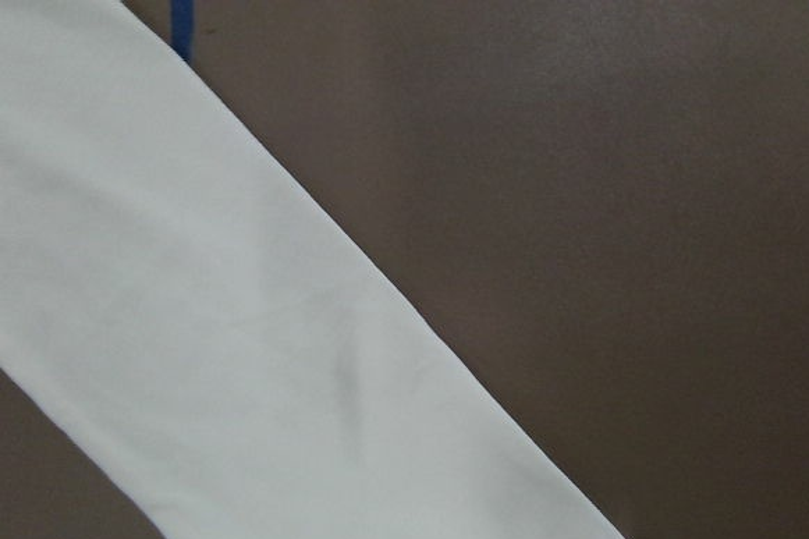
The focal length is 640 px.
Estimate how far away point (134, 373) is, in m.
0.25
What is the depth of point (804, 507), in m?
0.20
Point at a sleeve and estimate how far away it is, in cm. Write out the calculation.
Pixel: (279, 376)
Edges: (140, 507), (386, 277)
Size in pixels = √((386 − 140)² + (507 − 277)²) = 337 px
True size ≈ 13.1 cm
Distance from the camera = focal length × true size ÷ size in pixels = 640 × 13.1 ÷ 337 = 24.9 cm
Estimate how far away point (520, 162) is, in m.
0.22
